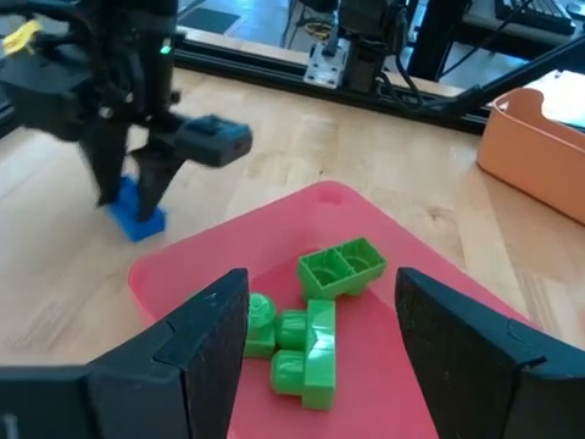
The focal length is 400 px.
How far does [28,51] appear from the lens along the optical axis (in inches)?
9.23

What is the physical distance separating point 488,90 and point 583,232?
8.92 inches

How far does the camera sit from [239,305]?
93mm

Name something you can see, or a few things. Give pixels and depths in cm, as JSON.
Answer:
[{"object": "block", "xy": [140, 220], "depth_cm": 31.7}]

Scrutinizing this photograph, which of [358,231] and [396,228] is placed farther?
[358,231]

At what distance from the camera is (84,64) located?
23.4 centimetres

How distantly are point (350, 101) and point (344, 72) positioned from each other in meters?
0.044

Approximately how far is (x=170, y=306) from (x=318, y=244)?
140 mm

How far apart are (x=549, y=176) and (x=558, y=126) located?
5.22 inches

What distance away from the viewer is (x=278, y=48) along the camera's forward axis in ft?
2.326

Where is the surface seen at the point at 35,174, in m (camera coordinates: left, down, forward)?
(0.246, -0.043, 0.370)

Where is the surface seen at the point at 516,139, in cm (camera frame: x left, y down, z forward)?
(-25.7, -9.2, 45.8)

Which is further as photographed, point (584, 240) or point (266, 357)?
point (584, 240)

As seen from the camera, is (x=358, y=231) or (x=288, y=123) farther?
(x=288, y=123)

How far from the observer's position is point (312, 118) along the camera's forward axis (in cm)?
54.5

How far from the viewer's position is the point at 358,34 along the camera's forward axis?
547 mm

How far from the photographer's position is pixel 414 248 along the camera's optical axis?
28.8 cm

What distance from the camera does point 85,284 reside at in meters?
0.289
